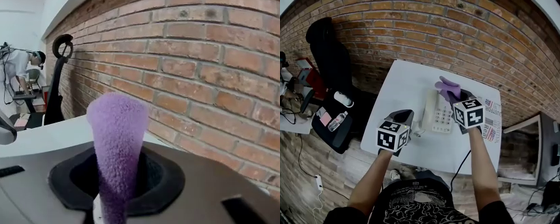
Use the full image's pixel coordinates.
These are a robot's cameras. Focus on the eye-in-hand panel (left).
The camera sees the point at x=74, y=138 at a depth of thirty-two centimetres.
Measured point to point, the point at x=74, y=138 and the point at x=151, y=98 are thirty-one centimetres apart.
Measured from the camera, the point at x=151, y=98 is thirty-nine centimetres away.
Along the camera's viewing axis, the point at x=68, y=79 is eighty-four centimetres out.
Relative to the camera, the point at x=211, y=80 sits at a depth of twenty-seven centimetres.
